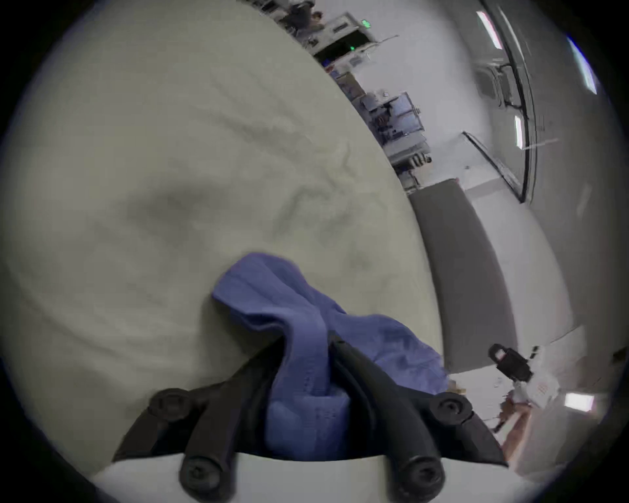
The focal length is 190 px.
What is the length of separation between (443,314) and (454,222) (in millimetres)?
693

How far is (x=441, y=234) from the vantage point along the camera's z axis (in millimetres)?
1174

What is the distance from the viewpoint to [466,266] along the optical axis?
94.9 cm

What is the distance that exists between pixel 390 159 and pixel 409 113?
2.246 m

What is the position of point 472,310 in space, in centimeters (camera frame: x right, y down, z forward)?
(93.6, 34.7, 80.9)

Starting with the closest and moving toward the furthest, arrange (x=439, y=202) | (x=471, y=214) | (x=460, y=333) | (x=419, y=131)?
(x=460, y=333) < (x=471, y=214) < (x=439, y=202) < (x=419, y=131)

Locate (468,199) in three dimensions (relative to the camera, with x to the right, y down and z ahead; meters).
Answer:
(1.225, -0.418, 1.115)

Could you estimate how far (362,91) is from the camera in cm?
440.4

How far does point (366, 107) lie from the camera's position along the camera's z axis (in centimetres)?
484.9

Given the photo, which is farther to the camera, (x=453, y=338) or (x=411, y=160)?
(x=411, y=160)

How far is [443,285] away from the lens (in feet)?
3.330

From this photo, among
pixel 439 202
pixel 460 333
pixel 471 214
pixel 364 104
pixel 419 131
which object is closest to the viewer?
pixel 460 333

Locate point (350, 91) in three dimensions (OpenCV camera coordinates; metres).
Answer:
(1.147, -5.149, 4.439)

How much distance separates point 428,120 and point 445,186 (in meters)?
6.658

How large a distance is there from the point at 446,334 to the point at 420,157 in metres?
6.274

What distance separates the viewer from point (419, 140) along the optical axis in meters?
5.211

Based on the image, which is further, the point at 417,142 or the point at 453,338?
the point at 417,142

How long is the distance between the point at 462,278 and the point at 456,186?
0.821m

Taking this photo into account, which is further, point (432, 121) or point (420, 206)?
point (432, 121)

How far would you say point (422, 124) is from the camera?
5.258 meters

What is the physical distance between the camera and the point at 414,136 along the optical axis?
17.868 ft

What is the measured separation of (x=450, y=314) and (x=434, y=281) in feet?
0.839

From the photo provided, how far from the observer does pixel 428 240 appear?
48.58 inches
